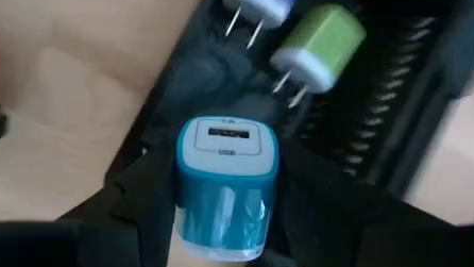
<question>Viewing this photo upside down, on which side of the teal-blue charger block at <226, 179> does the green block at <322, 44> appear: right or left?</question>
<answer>left</answer>
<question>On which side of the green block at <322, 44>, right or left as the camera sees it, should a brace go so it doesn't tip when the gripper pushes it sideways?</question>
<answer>right</answer>
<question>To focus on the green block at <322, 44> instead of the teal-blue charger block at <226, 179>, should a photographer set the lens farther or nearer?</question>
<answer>farther</answer>
